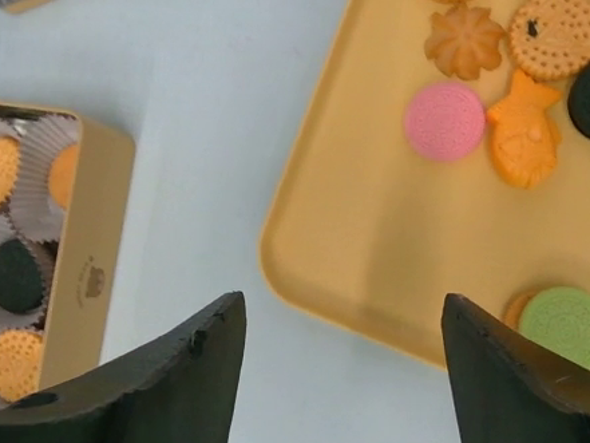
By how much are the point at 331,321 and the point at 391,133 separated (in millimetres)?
111

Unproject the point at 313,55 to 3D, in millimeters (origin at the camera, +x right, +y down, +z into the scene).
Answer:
(12, -99, 318)

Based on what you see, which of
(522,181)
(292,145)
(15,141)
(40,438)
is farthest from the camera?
(15,141)

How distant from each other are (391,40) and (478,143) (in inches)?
3.12

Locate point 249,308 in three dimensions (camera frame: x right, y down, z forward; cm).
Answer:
(-2.7, 5.2, 31.4)

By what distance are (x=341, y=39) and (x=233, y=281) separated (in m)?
0.155

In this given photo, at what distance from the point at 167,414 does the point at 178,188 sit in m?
0.256

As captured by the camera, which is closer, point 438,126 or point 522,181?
point 522,181

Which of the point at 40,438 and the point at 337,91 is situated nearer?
the point at 40,438

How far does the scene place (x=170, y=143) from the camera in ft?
1.117

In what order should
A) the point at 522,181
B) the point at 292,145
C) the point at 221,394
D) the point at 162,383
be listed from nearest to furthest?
the point at 162,383 < the point at 221,394 < the point at 522,181 < the point at 292,145

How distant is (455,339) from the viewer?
132mm

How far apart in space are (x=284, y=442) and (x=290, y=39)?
0.239 meters

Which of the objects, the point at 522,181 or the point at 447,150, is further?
the point at 447,150

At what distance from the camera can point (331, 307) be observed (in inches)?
11.59

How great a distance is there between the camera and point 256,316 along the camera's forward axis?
312 millimetres

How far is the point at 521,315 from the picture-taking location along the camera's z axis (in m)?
0.251

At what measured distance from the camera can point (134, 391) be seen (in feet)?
0.270

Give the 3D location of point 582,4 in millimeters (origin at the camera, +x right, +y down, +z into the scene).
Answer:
(150, -113, 262)

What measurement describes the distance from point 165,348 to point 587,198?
24.0 cm

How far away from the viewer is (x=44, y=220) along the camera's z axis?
33.2 centimetres

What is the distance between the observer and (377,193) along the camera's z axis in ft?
0.968

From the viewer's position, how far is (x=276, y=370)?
0.305 metres
